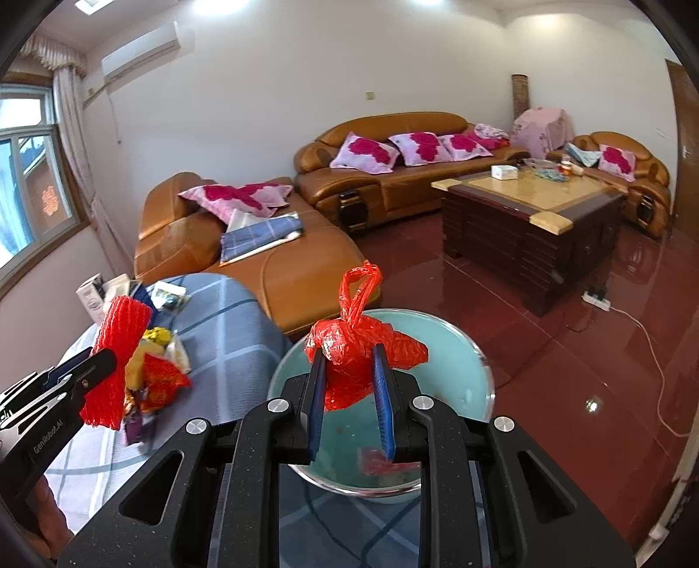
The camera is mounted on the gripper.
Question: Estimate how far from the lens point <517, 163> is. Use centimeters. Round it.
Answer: 208 cm

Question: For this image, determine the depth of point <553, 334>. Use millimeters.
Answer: 880 mm

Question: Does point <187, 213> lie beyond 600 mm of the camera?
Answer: yes

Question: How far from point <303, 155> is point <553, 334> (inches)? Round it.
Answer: 90 in

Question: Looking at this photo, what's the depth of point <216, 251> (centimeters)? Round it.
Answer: 119 cm

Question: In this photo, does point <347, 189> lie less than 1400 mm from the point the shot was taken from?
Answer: no

